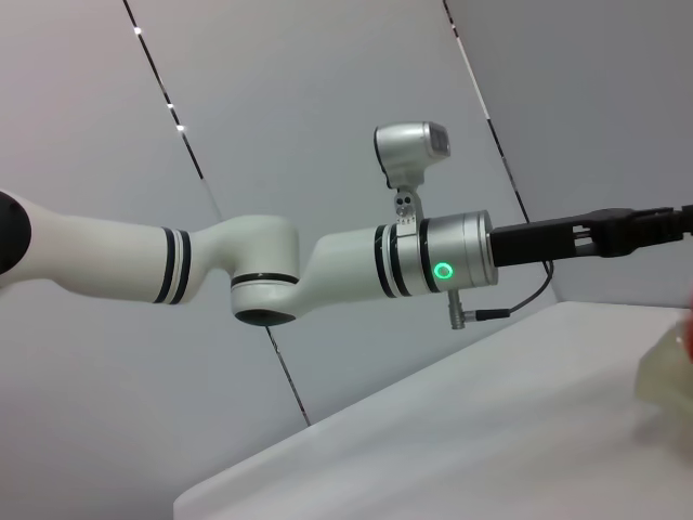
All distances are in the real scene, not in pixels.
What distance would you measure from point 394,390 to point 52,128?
0.54m

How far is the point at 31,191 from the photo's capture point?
79.7 centimetres

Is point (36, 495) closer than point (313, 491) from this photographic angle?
No

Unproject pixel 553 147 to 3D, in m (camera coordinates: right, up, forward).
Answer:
(0.254, 0.144, 0.836)

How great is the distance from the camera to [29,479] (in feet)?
2.60

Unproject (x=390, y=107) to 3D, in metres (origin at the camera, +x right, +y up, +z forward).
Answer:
(0.051, 0.213, 0.909)

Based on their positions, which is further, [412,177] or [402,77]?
[402,77]

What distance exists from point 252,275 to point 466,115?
50.7cm

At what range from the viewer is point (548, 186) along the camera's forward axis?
0.88 metres

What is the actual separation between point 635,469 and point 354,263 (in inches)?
9.85

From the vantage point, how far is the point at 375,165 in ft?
2.97

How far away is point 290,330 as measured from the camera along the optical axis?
88.6 centimetres

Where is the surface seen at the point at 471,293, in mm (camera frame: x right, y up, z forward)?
(170, -46, 947)

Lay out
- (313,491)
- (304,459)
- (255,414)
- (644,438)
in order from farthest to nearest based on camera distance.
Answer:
1. (255,414)
2. (304,459)
3. (313,491)
4. (644,438)

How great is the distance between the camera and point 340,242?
1.733 feet

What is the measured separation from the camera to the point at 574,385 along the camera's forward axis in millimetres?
658

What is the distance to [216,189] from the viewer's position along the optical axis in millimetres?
857

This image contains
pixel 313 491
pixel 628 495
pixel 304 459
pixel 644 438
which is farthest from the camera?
pixel 304 459

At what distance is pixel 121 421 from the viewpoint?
82.2cm

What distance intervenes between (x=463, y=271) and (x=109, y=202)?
0.51m

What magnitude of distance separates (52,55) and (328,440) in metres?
0.57

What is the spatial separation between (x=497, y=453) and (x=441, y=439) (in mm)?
88

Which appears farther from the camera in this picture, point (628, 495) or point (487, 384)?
point (487, 384)
